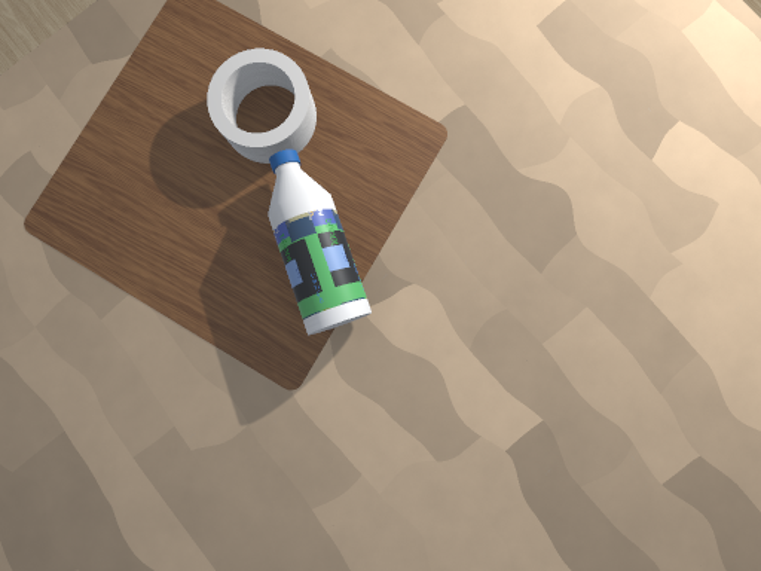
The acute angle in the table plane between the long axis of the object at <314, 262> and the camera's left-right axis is 71°.
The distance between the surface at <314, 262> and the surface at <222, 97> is 20.3 cm.
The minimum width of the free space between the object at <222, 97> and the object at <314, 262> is 0.9 cm.
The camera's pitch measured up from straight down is 6°.
